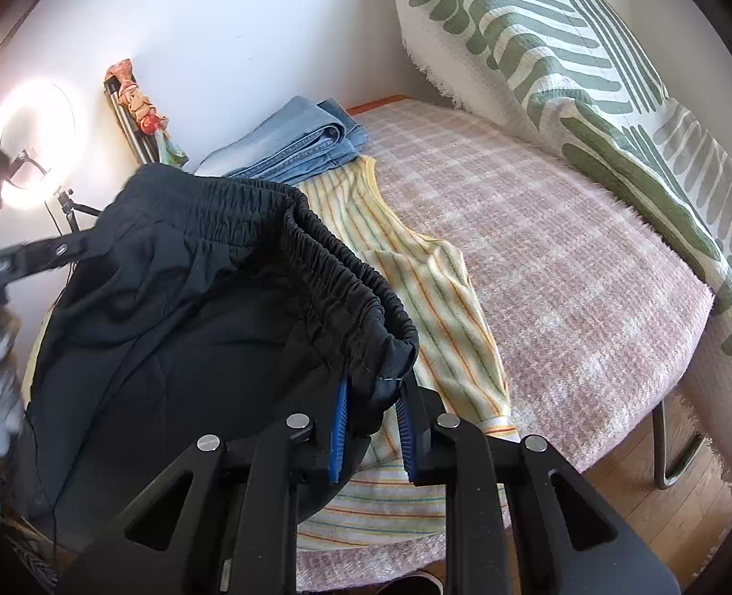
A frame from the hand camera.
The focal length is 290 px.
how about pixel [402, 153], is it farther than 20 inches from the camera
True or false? False
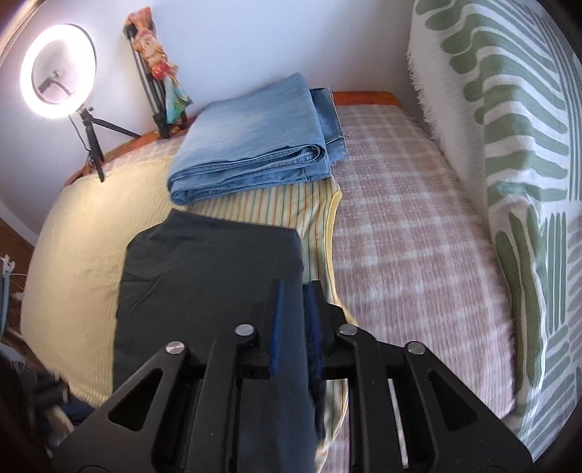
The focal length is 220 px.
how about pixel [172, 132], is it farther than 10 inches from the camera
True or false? True
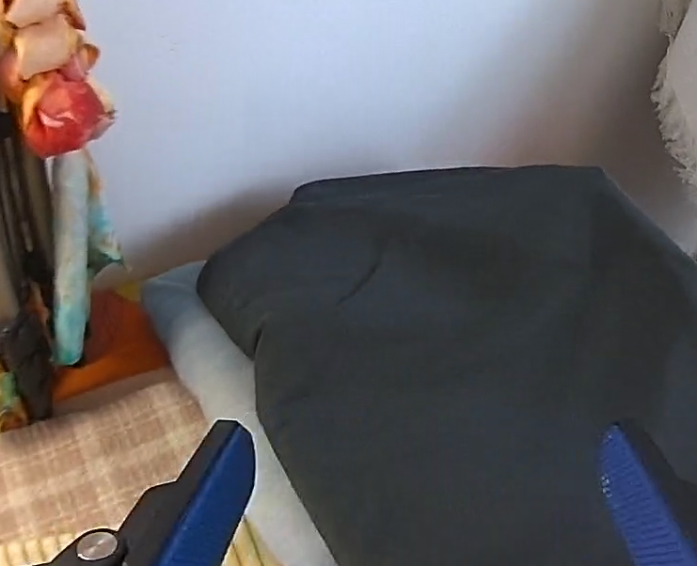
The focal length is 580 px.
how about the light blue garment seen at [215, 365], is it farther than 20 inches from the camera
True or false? False
